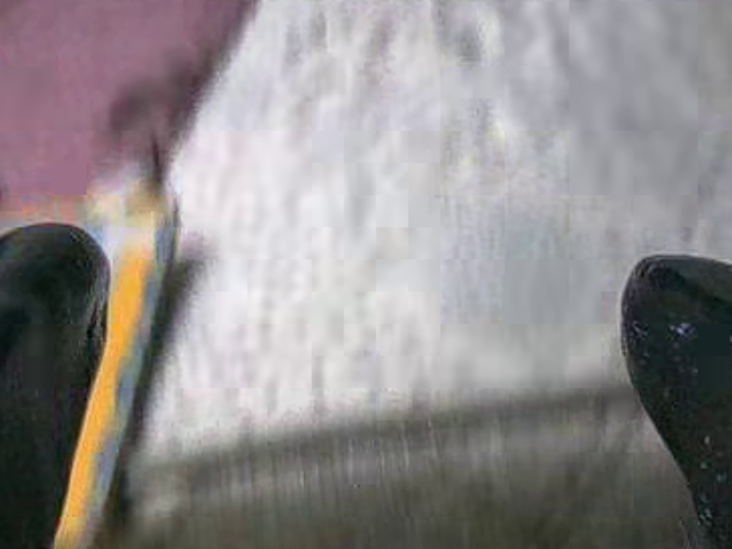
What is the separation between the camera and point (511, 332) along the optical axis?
306 mm

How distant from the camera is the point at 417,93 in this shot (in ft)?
1.69

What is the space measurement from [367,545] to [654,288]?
8.18 inches

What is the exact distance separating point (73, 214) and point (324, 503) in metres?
0.22

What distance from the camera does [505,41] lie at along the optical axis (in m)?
0.55

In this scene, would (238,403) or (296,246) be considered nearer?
(238,403)

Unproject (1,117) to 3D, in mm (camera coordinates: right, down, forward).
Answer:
(-282, -120, 610)

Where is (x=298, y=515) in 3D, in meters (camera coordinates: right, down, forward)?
(-0.024, 0.082, 0.284)

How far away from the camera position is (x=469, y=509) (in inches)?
10.88

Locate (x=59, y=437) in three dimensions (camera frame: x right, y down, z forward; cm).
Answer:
(-3.2, 1.7, 8.5)

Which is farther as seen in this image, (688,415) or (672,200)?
(672,200)

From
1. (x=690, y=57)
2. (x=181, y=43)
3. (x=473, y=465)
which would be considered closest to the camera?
(x=473, y=465)

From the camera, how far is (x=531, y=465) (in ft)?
0.90

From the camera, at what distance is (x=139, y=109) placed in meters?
0.54

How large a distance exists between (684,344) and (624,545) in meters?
0.20

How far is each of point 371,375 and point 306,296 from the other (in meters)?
0.06

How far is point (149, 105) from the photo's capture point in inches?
21.37

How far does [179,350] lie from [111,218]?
9.3 centimetres

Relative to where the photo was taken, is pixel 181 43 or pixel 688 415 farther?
pixel 181 43

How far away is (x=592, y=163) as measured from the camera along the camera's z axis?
393 mm

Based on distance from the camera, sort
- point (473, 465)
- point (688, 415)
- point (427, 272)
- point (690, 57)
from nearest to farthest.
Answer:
point (688, 415) < point (473, 465) < point (427, 272) < point (690, 57)

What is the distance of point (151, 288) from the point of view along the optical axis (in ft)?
1.18

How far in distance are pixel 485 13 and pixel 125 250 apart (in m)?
0.35
